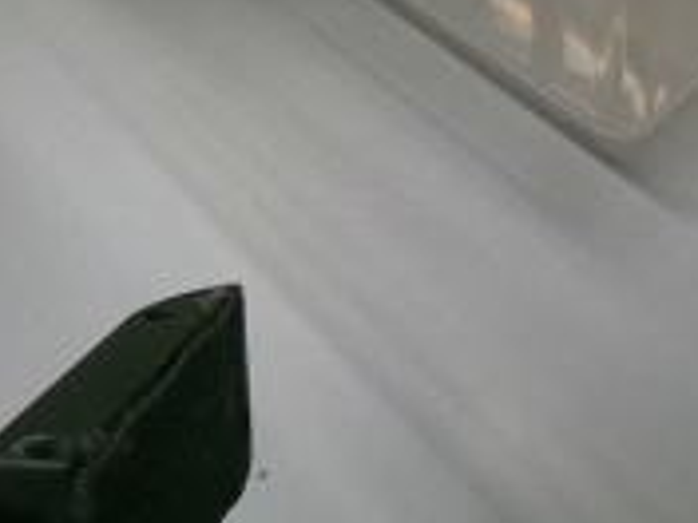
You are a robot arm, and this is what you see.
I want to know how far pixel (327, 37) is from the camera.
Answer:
~20.3 centimeters
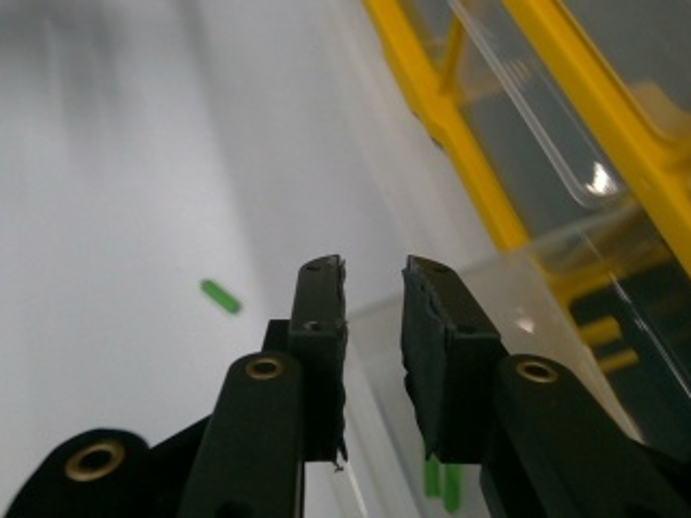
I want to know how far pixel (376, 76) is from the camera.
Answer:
~30.6 centimeters
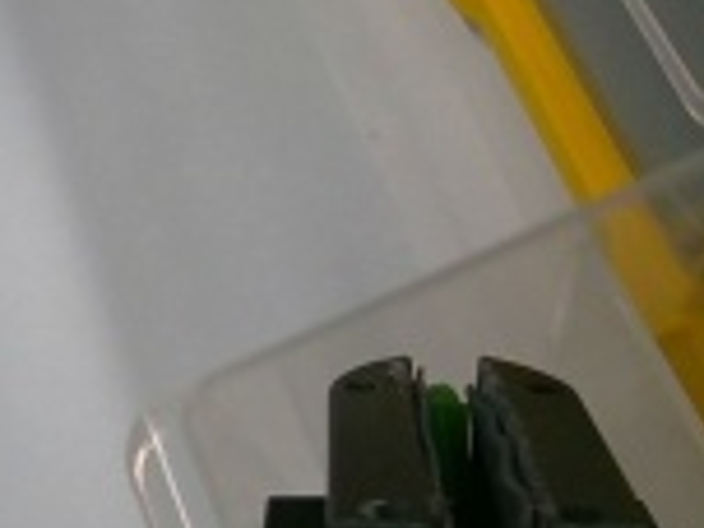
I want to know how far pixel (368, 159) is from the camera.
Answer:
~28.2 centimeters
